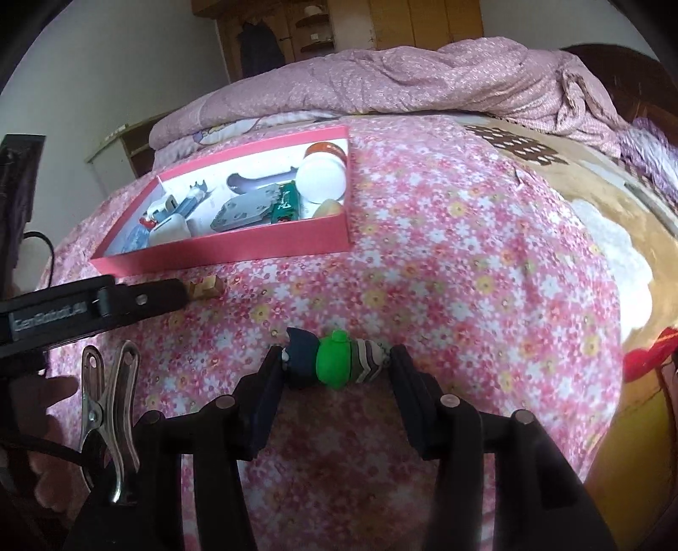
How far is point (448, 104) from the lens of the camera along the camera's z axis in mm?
509

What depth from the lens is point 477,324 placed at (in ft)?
0.420

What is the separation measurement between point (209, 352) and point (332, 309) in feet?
0.269

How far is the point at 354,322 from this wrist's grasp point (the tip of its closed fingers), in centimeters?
2.2

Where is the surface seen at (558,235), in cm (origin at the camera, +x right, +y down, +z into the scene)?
(17.5, -3.9, 15.1)

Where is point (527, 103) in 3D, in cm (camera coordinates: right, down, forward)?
(53.7, -51.8, 45.5)

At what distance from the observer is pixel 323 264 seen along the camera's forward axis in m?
0.172

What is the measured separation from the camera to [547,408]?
0.092m

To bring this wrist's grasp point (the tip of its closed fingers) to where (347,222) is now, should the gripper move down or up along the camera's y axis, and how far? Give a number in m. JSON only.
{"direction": "up", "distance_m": 0.076}

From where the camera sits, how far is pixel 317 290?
0.160m

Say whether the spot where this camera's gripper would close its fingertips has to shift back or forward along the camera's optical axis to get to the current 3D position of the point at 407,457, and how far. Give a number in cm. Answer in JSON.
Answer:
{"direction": "back", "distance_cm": 3.4}

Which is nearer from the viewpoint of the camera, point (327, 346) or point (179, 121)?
point (327, 346)

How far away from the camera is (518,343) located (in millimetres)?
117

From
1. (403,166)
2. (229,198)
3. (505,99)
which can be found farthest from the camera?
(505,99)

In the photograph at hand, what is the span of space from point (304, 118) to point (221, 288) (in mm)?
712

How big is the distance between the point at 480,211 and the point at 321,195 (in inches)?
5.01

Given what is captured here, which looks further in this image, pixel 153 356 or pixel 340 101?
pixel 340 101

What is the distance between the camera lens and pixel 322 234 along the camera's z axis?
163mm

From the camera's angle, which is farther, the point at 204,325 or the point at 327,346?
the point at 204,325

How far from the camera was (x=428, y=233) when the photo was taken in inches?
6.91

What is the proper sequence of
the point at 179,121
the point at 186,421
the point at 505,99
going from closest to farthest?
the point at 186,421
the point at 505,99
the point at 179,121

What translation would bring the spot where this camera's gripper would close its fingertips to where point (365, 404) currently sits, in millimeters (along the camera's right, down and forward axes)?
(11, 20, -15)

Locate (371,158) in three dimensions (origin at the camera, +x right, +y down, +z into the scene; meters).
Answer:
(0.034, -0.133, 0.251)

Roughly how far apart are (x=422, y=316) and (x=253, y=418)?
4.02 inches

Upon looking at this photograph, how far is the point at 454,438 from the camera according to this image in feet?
0.187

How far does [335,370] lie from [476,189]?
17.4 cm

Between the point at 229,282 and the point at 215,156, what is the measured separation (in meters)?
0.216
